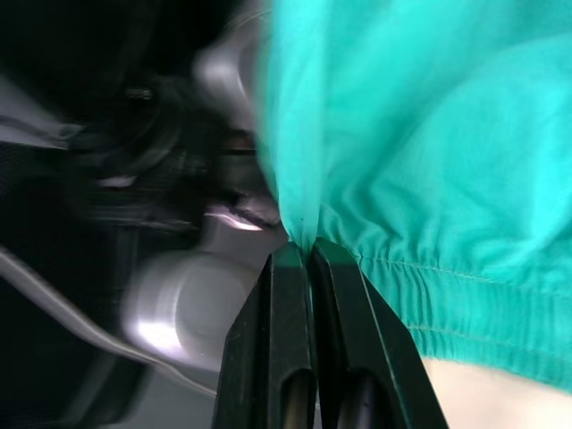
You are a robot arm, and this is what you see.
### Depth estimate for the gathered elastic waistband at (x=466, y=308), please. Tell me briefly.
It's roughly 10.3 centimetres from the lens.

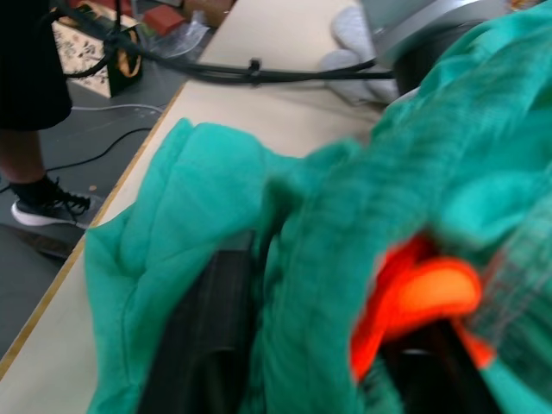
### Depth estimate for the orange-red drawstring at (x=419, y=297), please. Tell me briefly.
It's roughly 5.9 centimetres from the lens.

